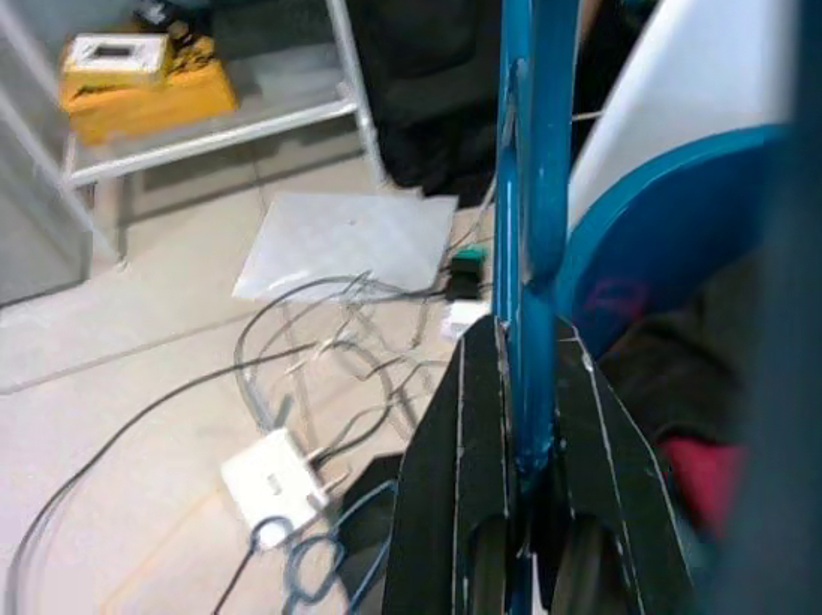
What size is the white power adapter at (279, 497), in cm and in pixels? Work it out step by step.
Real size: about 13.9 cm
Opposite edges: (247, 447), (299, 529)
Size in the image = sqrt((299 - 247)^2 + (529 - 447)^2) = 97 px
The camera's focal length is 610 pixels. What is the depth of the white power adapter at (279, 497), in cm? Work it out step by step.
Depth = focal length * real size / size in the image = 610 * 13.9 / 97 = 87.4 cm
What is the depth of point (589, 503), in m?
0.066
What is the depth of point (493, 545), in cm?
6.5
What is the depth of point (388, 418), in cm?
90.5
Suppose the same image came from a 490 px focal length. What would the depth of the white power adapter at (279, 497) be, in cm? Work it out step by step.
Depth = focal length * real size / size in the image = 490 * 13.9 / 97 = 70.2 cm
